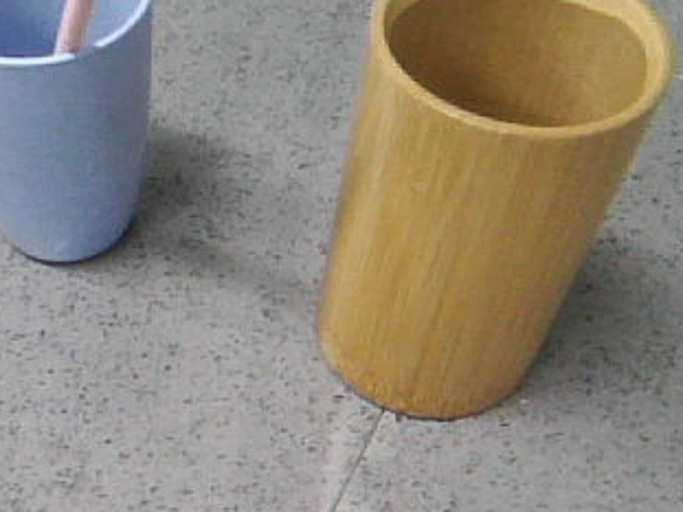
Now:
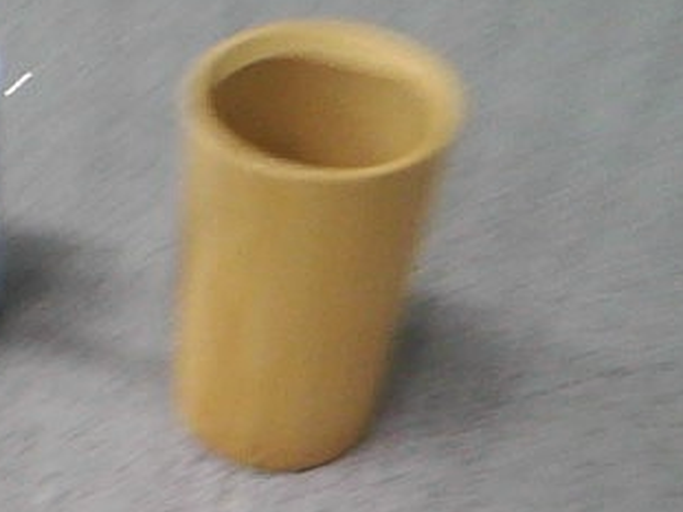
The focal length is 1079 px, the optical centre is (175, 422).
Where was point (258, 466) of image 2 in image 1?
[405, 411]
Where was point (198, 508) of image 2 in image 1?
[342, 449]
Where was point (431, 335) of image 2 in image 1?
[600, 280]
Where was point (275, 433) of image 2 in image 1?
[432, 381]
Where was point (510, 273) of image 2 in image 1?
out of view
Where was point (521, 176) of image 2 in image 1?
out of view
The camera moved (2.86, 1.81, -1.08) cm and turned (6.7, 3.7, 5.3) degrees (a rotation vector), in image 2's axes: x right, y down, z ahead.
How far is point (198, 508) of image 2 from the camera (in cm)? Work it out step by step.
Match in image 1: (342, 449)
Lens distortion: small
With the camera's turn undone = (342, 449) rotated by (-6.7, -3.7, -5.3) degrees = (280, 563)
Disparity in x = 280 − 198 = 82 px
Pixels from centre = 280 − 175 = 105 px
Depth = (focal length × move right − pixels from centre × move ahead) ÷ disparity = (1079 × 2.86 − 105 × (-1.08)) ÷ 82 = (3085.94 − (-113.4)) ÷ 82 = 3199.34 ÷ 82 = 39.0 cm
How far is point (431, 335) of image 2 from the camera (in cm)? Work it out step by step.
Match in image 1: (600, 280)
Lens distortion: small
With the camera's turn undone = (600, 280) rotated by (-6.7, -3.7, -5.3) degrees = (509, 374)
Disparity in x = 509 − 431 = 78 px
Pixels from centre = 509 − 175 = 334 px
Depth = (focal length × move right − pixels from centre × move ahead) ÷ disparity = (1079 × 2.86 − 334 × (-1.08)) ÷ 78 = (3085.94 − (-360.72)) ÷ 78 = 3446.66 ÷ 78 = 44.2 cm
